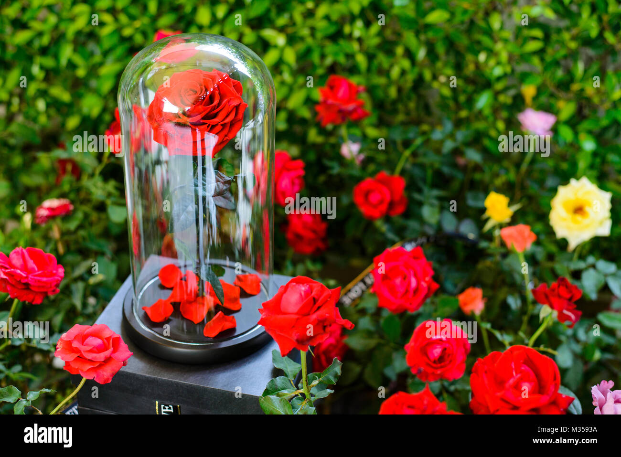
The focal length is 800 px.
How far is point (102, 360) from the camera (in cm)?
64.4
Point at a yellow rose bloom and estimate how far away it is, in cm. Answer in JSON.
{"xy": [581, 212], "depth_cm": 88.8}
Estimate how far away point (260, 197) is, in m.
0.786
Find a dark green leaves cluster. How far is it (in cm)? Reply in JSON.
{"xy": [294, 392], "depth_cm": 65.1}
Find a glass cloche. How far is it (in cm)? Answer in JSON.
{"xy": [198, 195], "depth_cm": 71.3}
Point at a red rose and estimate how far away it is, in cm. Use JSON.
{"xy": [517, 383], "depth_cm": 64.8}
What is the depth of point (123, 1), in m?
0.999
